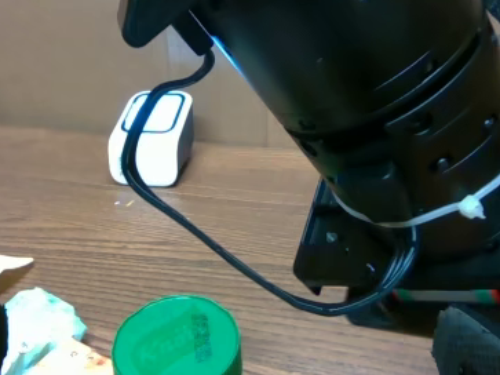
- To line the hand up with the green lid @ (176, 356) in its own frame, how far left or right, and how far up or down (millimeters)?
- Left: 23 millimeters / down: 108 millimeters.
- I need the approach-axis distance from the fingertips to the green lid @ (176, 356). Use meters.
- About 0.088 meters.
